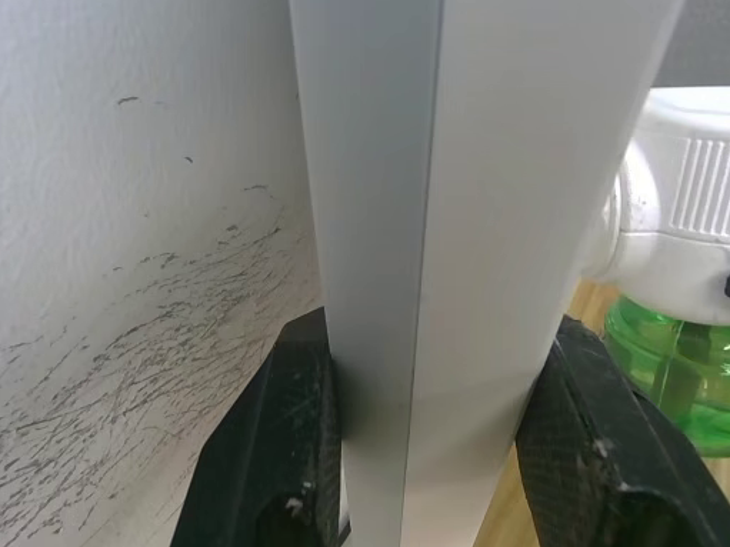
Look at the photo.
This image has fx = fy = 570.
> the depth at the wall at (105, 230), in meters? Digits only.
0.095
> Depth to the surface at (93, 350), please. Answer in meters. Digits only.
0.104
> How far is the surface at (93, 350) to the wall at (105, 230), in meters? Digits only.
0.024
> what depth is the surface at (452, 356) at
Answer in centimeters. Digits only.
6.5
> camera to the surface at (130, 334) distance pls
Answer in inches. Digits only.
4.4
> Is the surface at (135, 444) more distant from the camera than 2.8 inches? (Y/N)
Y
